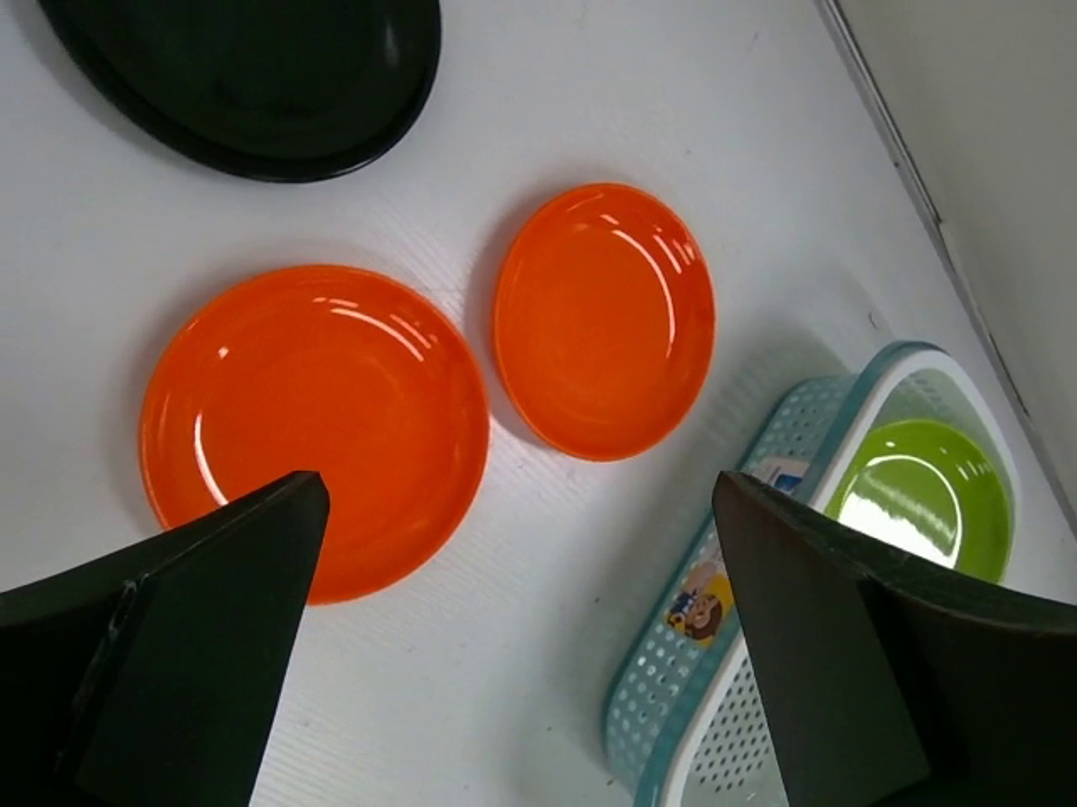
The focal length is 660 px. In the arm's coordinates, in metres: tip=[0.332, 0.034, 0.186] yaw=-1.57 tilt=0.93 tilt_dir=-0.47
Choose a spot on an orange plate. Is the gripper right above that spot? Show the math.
Orange plate: at (315, 369)
Spot straight below the gripper: (330, 418)
Error right in the image: about -0.006 m
Error up in the image: about 0.022 m
Image right, in the arm's axes = (cos(yaw), sin(yaw)) = (cos(-1.57), sin(-1.57)) = (0.001, -1.000)
Image up, in the arm's axes = (-sin(yaw), cos(yaw)) = (1.000, 0.001)
Move = error right * image right + error up * image up = -0.006 * (0.001, -1.000) + 0.022 * (1.000, 0.001) = (0.022, 0.006) m
Goal = tip + move = (0.332, 0.034) + (0.022, 0.006) = (0.354, 0.040) m
Length of the move = sqrt(0.022^2 + 0.006^2) = 0.023 m
Lined up (within 0.02 m)? 0.023 >= 0.02, so no
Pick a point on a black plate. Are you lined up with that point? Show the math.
Black plate: at (275, 91)
Spot straight below the gripper: (330, 418)
Error right in the image: about -0.020 m
Error up in the image: about 0.137 m
Image right, in the arm's axes = (cos(yaw), sin(yaw)) = (cos(-1.57), sin(-1.57)) = (0.001, -1.000)
Image up, in the arm's axes = (-sin(yaw), cos(yaw)) = (1.000, 0.001)
Move = error right * image right + error up * image up = -0.020 * (0.001, -1.000) + 0.137 * (1.000, 0.001) = (0.137, 0.020) m
Goal = tip + move = (0.332, 0.034) + (0.137, 0.020) = (0.469, 0.054) m
Length of the move = sqrt(0.137^2 + 0.020^2) = 0.138 m
Lined up (within 0.02 m)? 0.138 >= 0.02, so no
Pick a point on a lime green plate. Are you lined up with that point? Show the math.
Lime green plate: at (921, 488)
Spot straight below the gripper: (330, 418)
Error right in the image: about 0.402 m
Error up in the image: about -0.070 m
Image right, in the arm's axes = (cos(yaw), sin(yaw)) = (cos(-1.57), sin(-1.57)) = (0.001, -1.000)
Image up, in the arm's axes = (-sin(yaw), cos(yaw)) = (1.000, 0.001)
Move = error right * image right + error up * image up = 0.402 * (0.001, -1.000) + (-0.070) * (1.000, 0.001) = (-0.070, -0.402) m
Goal = tip + move = (0.332, 0.034) + (-0.070, -0.402) = (0.262, -0.368) m
Length of the move = sqrt((-0.070)^2 + (-0.402)^2) = 0.408 m
Lined up (within 0.02 m)? 0.408 >= 0.02, so no
